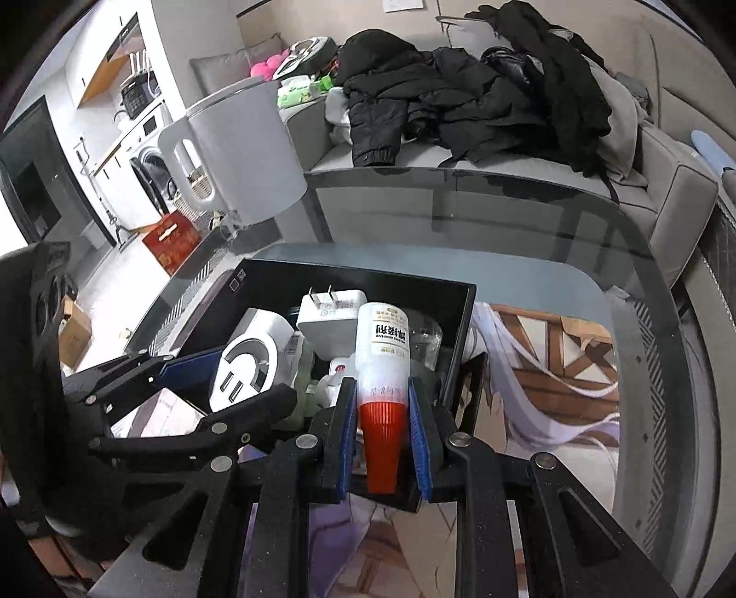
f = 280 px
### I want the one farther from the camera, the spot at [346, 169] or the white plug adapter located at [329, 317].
My answer is the spot at [346, 169].

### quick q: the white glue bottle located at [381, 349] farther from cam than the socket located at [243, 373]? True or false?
False.

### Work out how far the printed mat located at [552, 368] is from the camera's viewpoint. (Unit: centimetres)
Roughly 18.2 centimetres.

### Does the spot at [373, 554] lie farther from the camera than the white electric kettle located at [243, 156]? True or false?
False.

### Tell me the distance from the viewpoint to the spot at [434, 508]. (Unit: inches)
Close to 5.6 inches.

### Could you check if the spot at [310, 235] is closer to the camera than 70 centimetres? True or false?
True.

